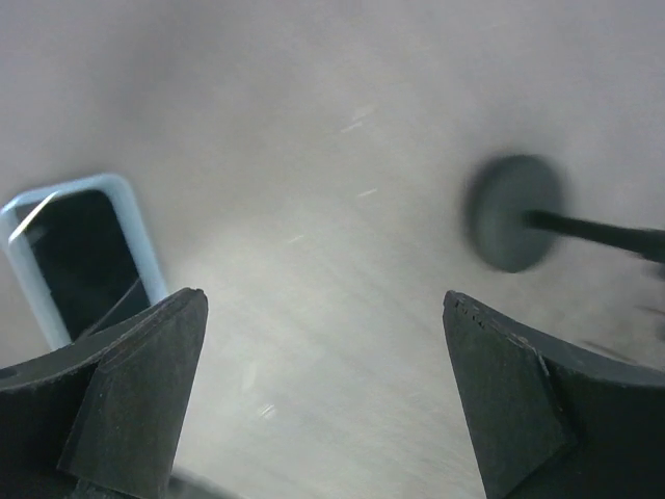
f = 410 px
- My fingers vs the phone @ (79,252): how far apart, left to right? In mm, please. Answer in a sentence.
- Lining my fingers up with the phone @ (79,252) takes a sideways move of 174 millimetres left.
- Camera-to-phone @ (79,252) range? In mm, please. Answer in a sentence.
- The z-distance from the camera to the phone @ (79,252) is 284 millimetres.
